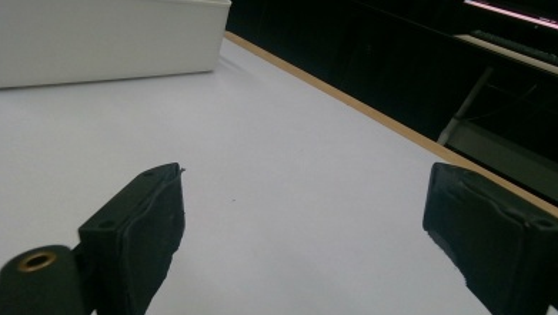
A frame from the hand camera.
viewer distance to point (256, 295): 18.3 centimeters
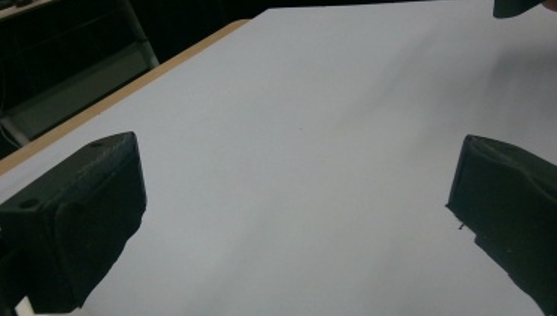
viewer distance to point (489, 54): 34.3 centimeters
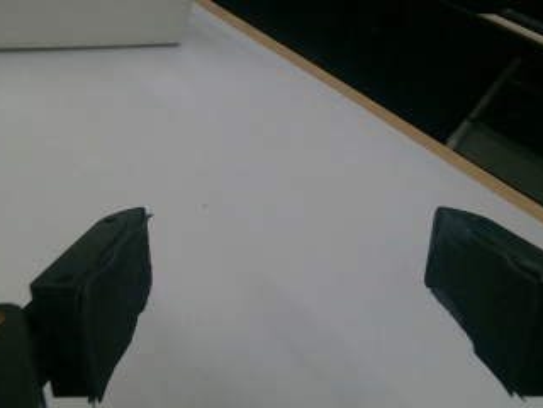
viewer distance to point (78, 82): 29.4 centimeters
